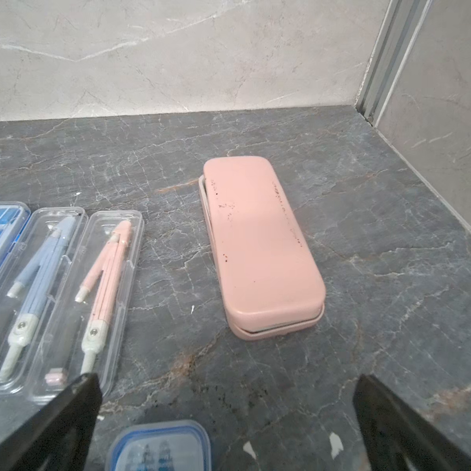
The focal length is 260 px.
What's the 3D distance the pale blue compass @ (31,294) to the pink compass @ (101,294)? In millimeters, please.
49
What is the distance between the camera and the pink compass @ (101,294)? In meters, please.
0.193
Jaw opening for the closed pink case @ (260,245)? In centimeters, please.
7.1
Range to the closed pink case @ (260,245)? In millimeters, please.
200
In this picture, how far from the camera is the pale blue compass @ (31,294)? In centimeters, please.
19.1
